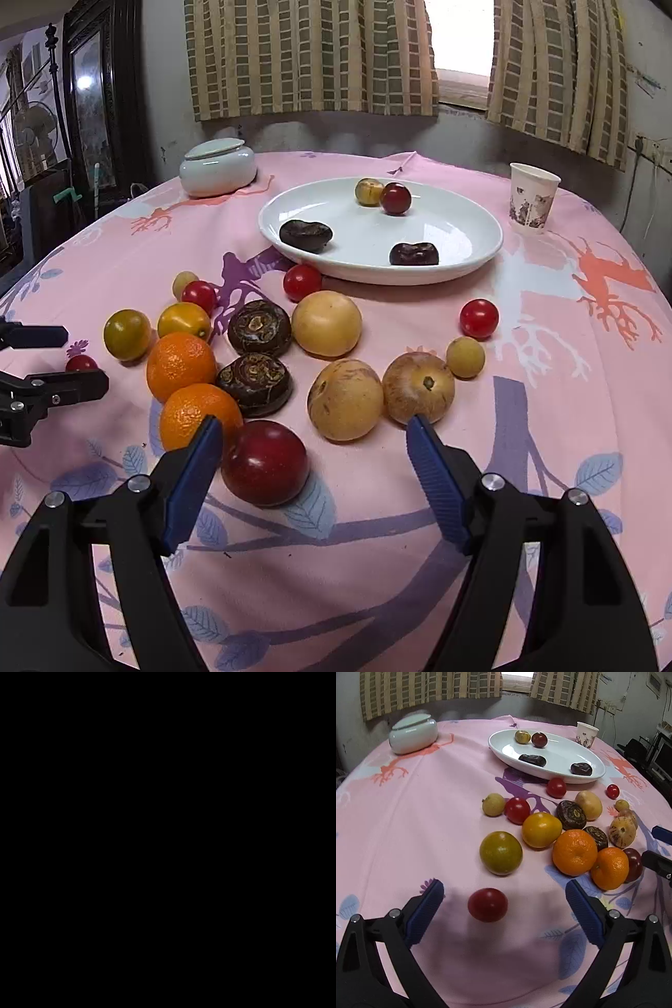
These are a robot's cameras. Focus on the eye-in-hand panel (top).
1. Depth of the dark red plum at 266,462 from the viewer? Report lengths in m. Round it. Reply in plain English.
The distance between the lens and the dark red plum at 266,462 is 0.12 meters.
2. I want the depth gap: how far behind the white oval plate at 372,233 is the pale lidded jar at 218,168? Report lengths in m. Round it. Reply in plain English.
The pale lidded jar at 218,168 is more remote from the camera than the white oval plate at 372,233 by 0.11 meters.
3. In this picture, how far from the camera is the paper cup at 532,199? Report lengths in m. Round it. Reply in plain English.
In this image, the depth of the paper cup at 532,199 is roughly 0.32 meters.
4. Depth reading at the surface at 301,492? Report lengths in m. Round it. Reply in plain English.
The distance from the camera to the surface at 301,492 is 0.14 meters.
5. If I'm looking through this camera, how far away is the surface at 304,132? Report lengths in m. Round it. Reply in plain English.
The picture puts the surface at 304,132 at a depth of 0.99 meters.
6. Estimate the distance that separates the white oval plate at 372,233 and the paper cup at 532,199. Report lengths in m. Round it. Reply in plain English.
From the white oval plate at 372,233 to the paper cup at 532,199 it is 0.22 meters.
